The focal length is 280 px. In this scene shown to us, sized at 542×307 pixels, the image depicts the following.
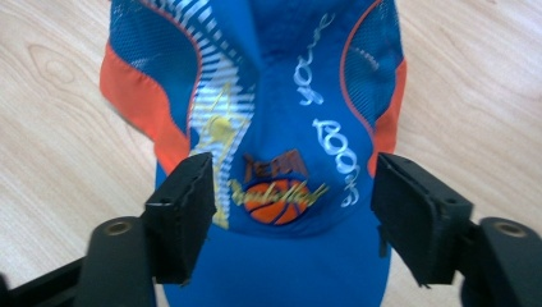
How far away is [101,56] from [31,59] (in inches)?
1.94

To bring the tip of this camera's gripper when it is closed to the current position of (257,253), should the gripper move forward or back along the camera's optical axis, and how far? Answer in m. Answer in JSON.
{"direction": "forward", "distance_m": 0.060}

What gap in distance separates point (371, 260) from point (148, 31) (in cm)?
19.0

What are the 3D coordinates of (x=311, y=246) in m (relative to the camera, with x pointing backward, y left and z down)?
(-0.175, -0.026, 0.059)

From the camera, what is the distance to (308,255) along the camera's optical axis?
174 mm

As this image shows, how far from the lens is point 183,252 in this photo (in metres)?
0.070

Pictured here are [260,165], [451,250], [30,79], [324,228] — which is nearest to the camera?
[451,250]

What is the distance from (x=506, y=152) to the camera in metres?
0.207

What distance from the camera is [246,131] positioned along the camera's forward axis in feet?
0.475

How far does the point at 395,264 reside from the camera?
17.9 cm

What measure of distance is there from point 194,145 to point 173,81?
0.134ft

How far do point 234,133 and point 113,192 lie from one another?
97 millimetres

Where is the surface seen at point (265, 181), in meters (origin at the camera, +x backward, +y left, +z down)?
(-0.149, 0.003, 0.015)

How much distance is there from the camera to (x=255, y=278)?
0.170 meters

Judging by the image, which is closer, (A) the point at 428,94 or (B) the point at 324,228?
(B) the point at 324,228

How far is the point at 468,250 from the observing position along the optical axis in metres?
0.066

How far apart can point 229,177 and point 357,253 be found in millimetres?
96

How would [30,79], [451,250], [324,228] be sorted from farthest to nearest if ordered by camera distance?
[30,79] → [324,228] → [451,250]

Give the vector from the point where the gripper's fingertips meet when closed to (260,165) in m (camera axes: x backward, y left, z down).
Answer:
(-0.035, 0.014, 0.000)

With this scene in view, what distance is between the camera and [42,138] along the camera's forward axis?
187mm

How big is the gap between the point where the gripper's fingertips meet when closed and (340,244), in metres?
0.090

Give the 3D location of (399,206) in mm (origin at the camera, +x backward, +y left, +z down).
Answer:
(-82, -38, 16)

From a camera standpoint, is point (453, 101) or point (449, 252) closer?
point (449, 252)

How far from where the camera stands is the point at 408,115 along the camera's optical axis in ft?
0.688

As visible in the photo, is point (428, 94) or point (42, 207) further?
point (428, 94)

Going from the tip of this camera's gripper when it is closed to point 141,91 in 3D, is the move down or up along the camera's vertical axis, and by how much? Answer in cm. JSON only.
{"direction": "up", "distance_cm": 4.6}

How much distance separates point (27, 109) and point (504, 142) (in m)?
0.348
